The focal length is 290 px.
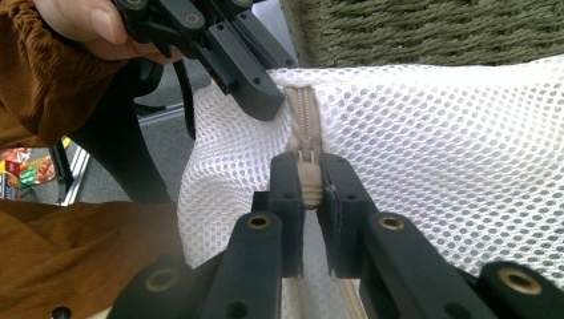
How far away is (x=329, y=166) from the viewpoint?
9.0cm

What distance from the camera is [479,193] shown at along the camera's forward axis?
0.356 ft

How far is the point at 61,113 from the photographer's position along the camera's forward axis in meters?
0.231

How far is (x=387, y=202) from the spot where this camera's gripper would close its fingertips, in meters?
0.037

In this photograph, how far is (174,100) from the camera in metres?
1.424

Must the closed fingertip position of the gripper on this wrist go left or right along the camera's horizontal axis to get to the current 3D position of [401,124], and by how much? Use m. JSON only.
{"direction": "right", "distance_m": 0.032}

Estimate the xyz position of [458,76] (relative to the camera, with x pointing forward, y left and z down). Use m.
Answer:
(0.104, -0.064, -0.030)

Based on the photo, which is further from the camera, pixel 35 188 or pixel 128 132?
pixel 35 188

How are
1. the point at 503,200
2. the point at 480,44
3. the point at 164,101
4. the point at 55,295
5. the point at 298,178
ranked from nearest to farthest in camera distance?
the point at 298,178
the point at 503,200
the point at 480,44
the point at 55,295
the point at 164,101

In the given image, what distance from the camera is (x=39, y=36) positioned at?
0.618 ft

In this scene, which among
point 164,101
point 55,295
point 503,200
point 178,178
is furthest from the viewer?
point 164,101

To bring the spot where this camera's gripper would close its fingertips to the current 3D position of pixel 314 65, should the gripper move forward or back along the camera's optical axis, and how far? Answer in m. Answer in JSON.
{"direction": "forward", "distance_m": 0.058}

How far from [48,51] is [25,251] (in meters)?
0.218

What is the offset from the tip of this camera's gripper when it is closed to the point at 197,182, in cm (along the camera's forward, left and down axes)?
(1.8, 4.7, 0.4)

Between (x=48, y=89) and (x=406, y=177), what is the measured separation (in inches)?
9.83

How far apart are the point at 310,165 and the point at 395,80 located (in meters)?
0.041

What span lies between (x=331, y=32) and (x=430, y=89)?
0.238 ft

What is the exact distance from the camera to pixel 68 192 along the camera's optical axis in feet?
3.740

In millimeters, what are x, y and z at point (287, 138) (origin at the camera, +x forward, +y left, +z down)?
(106, -2, -7)

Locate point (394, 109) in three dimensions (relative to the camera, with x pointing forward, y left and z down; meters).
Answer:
(0.098, -0.038, -0.017)

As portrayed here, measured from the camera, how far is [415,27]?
0.157 metres

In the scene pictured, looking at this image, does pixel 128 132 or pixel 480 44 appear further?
pixel 128 132

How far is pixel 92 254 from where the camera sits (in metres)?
0.301

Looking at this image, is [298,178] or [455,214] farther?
[455,214]

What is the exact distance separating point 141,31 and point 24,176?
1.493 metres

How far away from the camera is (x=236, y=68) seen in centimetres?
11.3

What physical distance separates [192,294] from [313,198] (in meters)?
0.047
